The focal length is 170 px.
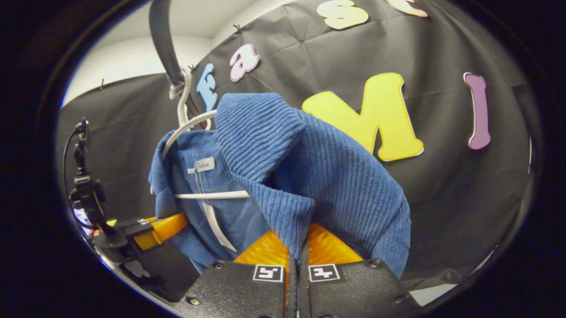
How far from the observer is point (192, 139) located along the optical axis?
211 millimetres

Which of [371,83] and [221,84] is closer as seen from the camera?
[371,83]

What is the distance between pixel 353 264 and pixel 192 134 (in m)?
0.25

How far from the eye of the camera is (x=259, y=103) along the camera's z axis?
0.11 metres

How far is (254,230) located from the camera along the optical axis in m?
0.17

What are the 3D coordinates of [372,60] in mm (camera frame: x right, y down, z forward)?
(288, -375, 384)

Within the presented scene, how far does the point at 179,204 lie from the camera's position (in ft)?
0.69

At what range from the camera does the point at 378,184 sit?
8.5 centimetres

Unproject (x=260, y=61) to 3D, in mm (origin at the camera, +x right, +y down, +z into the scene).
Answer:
(-116, -515, 632)

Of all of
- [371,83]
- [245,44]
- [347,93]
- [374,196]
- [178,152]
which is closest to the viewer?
[374,196]

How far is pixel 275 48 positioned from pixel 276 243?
801mm

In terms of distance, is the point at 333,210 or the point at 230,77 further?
the point at 230,77

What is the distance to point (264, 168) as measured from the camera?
96mm

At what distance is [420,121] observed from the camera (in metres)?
0.34

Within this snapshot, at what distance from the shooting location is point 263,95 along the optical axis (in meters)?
0.11

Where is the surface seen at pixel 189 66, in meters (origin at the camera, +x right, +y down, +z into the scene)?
(-0.820, -0.871, 0.986)

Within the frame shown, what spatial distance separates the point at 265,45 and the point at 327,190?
32.76 inches

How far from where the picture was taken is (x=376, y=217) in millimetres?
86

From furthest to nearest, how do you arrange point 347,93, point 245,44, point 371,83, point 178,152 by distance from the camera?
point 245,44 > point 347,93 > point 371,83 > point 178,152

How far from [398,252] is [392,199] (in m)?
0.05

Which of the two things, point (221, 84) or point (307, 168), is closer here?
point (307, 168)

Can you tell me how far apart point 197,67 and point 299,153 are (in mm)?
1323

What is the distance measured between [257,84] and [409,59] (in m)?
0.63
